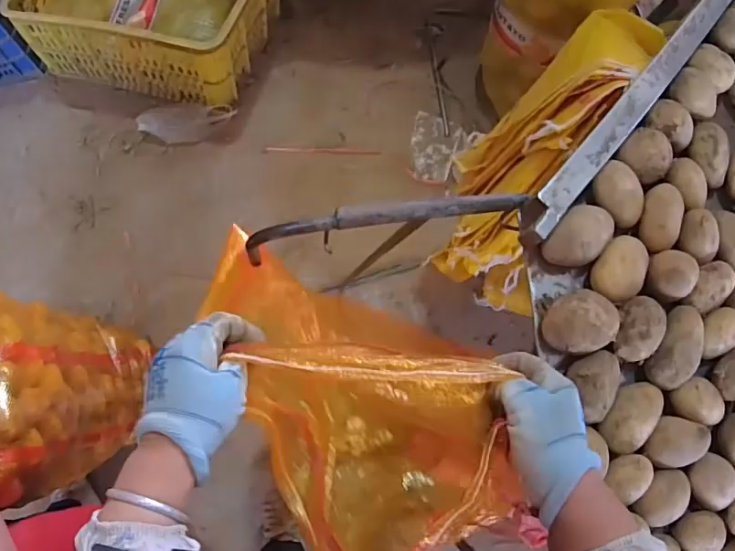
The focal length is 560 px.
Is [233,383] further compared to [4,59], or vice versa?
[4,59]

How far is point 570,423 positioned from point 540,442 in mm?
29

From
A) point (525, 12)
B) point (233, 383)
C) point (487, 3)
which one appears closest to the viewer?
point (233, 383)

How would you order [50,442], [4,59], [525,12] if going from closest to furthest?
[50,442] < [525,12] < [4,59]

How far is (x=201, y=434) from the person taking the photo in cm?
34.5

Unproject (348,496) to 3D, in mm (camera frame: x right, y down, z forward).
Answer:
(-15, 186, 449)

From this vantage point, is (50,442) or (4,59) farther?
(4,59)

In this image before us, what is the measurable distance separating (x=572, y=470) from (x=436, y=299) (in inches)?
34.39

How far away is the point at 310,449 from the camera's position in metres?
0.426

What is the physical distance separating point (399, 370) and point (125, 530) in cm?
20.9

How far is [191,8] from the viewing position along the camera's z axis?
107.1 centimetres

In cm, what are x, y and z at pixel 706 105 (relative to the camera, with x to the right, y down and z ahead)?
(32.8, -17.3, 45.6)

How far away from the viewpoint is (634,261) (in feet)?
1.423

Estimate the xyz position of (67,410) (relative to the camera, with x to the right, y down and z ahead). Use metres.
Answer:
(-0.390, 0.168, 0.641)

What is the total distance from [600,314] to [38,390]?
23.58 inches

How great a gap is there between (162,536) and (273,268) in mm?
270

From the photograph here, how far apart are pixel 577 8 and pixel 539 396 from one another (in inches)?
30.76

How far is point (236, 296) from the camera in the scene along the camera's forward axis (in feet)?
1.678

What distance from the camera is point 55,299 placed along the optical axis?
1059 millimetres

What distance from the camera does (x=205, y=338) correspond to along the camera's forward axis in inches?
14.79

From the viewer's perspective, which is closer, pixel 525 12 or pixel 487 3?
pixel 525 12

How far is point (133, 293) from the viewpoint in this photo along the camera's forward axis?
3.563 feet

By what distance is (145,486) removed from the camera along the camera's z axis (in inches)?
13.01
